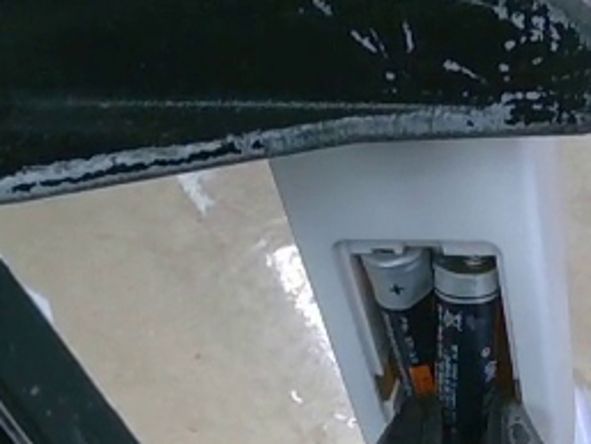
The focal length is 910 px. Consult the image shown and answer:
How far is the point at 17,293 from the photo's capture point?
12.87 inches

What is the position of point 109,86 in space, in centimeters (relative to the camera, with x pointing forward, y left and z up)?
(10.7, 2.0, 1.5)

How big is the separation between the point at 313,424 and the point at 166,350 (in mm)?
55

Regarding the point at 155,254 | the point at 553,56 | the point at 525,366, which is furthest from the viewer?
the point at 155,254

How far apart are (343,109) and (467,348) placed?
0.148ft

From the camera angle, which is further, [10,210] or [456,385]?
[10,210]

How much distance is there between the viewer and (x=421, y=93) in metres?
0.097

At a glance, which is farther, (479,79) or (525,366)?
(525,366)

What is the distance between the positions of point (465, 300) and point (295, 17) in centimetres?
4.8

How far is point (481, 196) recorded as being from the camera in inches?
4.42

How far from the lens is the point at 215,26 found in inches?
3.91

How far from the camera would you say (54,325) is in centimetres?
32.4

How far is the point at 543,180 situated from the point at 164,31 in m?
0.048

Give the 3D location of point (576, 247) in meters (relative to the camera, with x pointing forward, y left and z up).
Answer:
(0.287, -0.092, -0.008)

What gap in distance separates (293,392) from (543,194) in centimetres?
20.9

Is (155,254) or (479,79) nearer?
(479,79)

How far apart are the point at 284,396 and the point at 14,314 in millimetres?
95

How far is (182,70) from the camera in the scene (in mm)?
103

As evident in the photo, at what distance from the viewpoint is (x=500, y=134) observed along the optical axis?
3.85 inches

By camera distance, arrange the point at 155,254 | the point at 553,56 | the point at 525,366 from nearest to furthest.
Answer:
1. the point at 553,56
2. the point at 525,366
3. the point at 155,254

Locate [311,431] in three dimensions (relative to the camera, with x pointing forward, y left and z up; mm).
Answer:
(311, -6, -72)

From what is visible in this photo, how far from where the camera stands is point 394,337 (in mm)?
135

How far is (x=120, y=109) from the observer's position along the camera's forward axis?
10.7cm
